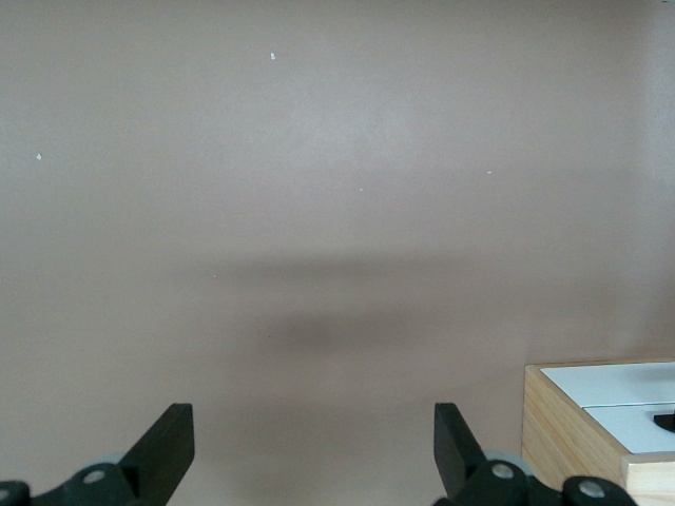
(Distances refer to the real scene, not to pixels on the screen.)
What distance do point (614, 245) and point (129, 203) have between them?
0.63 meters

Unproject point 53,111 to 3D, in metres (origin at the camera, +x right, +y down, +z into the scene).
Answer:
(-0.352, -0.179, 0.496)

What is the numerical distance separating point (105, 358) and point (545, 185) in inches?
24.75

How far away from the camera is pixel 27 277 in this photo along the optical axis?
1.752 feet

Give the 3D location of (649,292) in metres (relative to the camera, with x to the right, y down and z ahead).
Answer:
(0.418, 0.048, 0.549)

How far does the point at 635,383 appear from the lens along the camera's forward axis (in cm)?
50.2

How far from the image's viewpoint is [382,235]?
529 mm

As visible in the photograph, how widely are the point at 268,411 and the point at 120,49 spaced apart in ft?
1.64

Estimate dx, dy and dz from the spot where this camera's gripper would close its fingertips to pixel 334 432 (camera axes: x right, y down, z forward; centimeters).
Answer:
(0.2, 18.7, 41.5)

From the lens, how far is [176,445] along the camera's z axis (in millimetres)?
137

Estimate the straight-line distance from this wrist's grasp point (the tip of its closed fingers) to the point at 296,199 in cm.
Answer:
38.3

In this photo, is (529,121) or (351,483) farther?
(351,483)

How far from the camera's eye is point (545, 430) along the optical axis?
513mm

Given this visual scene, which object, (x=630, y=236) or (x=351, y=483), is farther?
(x=351, y=483)

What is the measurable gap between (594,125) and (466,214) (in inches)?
7.49

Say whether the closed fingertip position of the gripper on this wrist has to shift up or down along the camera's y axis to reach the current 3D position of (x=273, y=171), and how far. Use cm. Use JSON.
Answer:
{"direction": "up", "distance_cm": 17.0}

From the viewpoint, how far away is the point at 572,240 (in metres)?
0.53

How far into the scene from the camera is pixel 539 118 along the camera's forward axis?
0.50m

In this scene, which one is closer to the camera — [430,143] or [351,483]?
[430,143]

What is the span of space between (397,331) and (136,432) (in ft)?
1.29

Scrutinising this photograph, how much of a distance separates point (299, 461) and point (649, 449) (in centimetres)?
42.1

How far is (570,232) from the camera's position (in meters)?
0.53

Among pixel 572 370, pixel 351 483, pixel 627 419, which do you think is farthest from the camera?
pixel 351 483

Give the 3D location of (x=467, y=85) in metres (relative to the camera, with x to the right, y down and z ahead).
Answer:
(0.155, -0.209, 0.496)

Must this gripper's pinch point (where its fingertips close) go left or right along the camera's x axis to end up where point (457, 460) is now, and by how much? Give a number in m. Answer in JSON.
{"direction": "right", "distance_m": 0.044}

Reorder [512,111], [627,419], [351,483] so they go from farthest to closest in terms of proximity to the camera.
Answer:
[351,483] → [512,111] → [627,419]

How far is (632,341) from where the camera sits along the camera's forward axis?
562 millimetres
